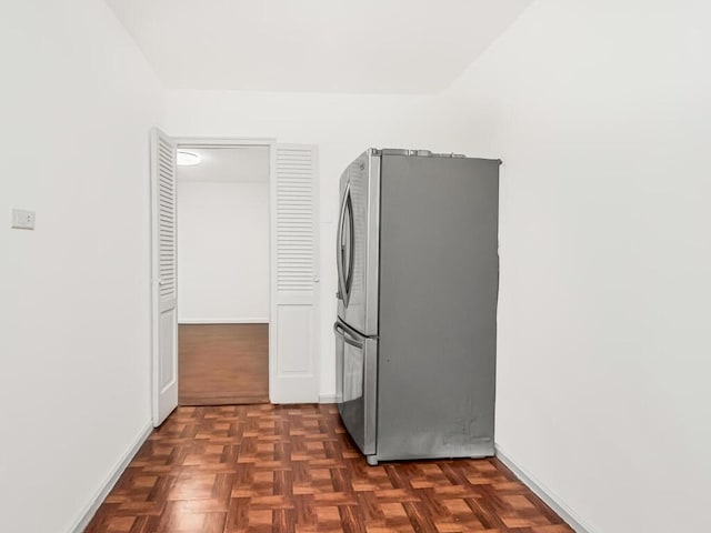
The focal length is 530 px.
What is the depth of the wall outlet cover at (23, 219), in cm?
174.3
